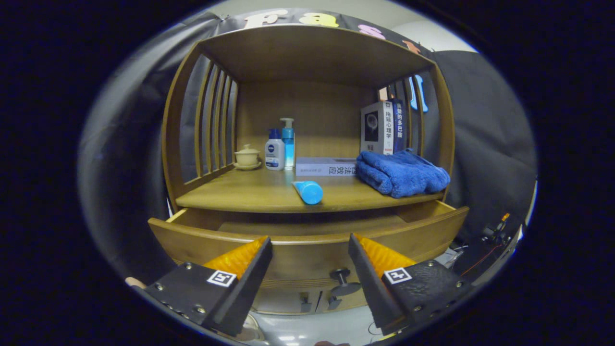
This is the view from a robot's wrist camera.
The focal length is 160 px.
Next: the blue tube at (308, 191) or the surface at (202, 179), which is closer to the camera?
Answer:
The blue tube at (308, 191).
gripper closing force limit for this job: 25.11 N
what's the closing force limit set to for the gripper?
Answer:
the gripper's closing force limit is 25.11 N.
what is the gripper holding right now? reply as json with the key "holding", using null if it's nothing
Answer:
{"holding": null}
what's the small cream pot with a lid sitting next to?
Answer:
it's next to a white bottle with a dark blue label.
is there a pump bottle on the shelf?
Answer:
yes, there is
